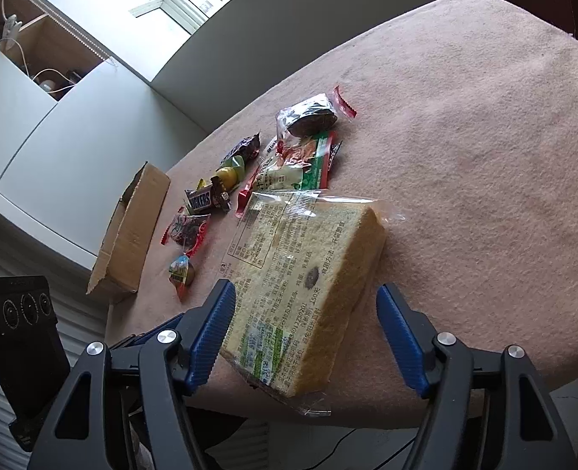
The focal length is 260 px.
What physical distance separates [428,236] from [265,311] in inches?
3.70

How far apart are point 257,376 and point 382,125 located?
0.194 metres

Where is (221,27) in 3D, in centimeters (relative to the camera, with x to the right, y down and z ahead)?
(-21.5, -61.5, 58.5)

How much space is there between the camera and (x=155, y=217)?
0.433m

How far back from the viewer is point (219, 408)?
0.555 feet

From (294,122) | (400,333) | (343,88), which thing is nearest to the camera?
(400,333)

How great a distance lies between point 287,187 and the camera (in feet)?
0.692

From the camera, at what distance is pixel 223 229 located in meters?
0.260

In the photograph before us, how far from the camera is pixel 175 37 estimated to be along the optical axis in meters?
1.002

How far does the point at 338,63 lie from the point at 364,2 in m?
0.512

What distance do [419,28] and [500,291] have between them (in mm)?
303

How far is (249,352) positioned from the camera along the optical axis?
12.9 cm

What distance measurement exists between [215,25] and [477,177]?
82.0 cm

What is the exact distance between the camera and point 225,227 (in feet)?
0.856

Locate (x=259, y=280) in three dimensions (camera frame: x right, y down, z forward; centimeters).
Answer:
(-1.6, 2.4, 13.9)

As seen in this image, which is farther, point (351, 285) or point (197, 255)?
point (197, 255)

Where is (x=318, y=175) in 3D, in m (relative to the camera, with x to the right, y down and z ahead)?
(0.022, -0.046, 0.196)

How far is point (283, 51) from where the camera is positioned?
25.84 inches

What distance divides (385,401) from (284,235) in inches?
4.00

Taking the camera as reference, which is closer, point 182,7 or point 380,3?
point 380,3

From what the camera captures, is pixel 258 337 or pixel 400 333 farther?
pixel 258 337

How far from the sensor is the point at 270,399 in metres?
0.143

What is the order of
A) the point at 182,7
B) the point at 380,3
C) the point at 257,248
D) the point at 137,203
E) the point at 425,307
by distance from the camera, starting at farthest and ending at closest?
1. the point at 182,7
2. the point at 380,3
3. the point at 137,203
4. the point at 257,248
5. the point at 425,307
